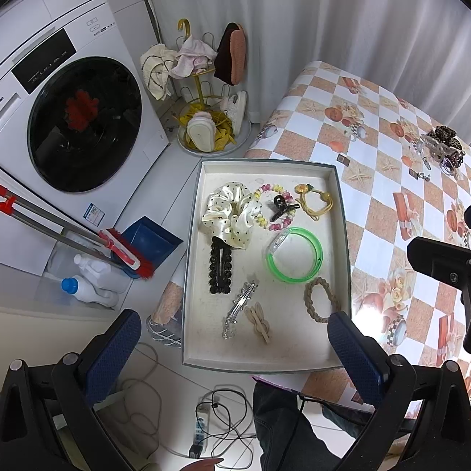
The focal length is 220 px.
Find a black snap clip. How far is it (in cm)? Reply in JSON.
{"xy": [219, 265], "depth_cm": 29.5}
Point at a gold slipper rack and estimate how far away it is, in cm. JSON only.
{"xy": [200, 90], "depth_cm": 81.0}
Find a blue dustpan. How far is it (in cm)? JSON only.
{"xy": [147, 242], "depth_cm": 92.8}
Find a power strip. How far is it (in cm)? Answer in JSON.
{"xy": [201, 423], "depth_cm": 67.0}
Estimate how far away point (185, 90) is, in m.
1.054
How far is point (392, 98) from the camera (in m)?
0.412
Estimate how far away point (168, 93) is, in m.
0.678
